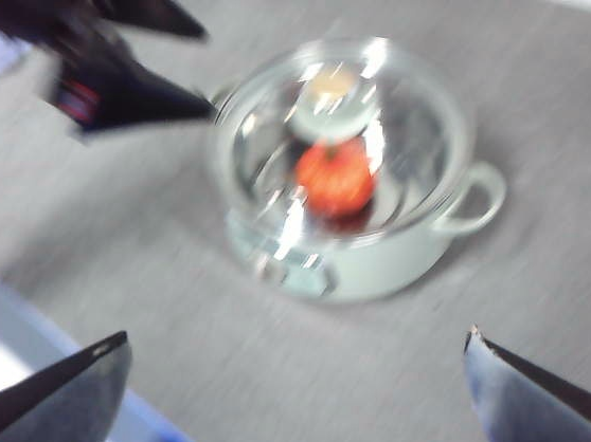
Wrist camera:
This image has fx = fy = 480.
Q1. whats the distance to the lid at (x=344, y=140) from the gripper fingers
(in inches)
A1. 12.5

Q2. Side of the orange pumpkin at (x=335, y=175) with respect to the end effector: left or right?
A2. right

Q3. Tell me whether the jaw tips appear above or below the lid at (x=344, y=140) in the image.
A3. below

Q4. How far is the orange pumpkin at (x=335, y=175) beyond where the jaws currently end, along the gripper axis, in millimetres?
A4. 344

